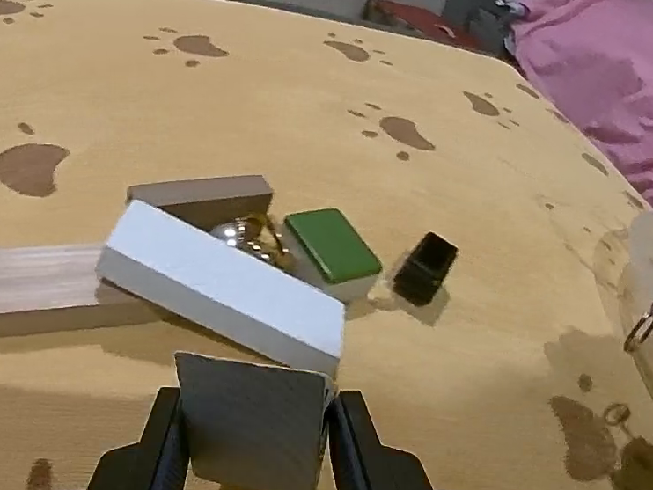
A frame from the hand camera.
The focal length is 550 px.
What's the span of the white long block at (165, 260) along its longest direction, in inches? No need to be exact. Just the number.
4
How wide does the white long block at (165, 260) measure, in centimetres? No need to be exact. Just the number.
3
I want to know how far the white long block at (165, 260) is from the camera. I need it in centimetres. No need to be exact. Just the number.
18
